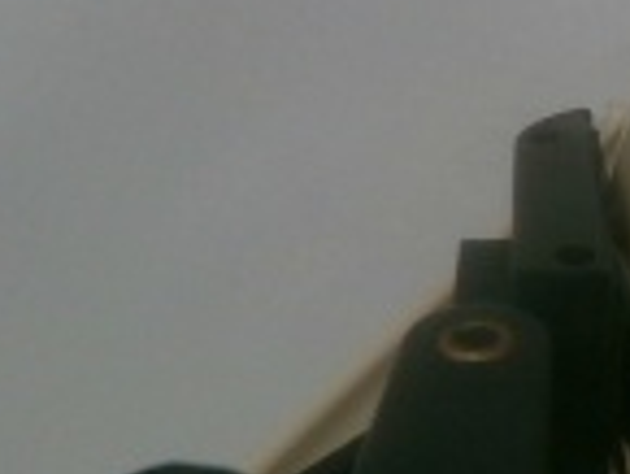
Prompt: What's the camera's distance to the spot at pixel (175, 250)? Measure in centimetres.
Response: 14.9 cm

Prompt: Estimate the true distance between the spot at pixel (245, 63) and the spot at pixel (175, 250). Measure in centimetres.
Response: 3.3 cm

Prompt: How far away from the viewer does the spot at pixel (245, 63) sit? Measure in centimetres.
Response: 15.9 cm

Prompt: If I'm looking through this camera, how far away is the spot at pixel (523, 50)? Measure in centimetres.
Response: 16.9 cm

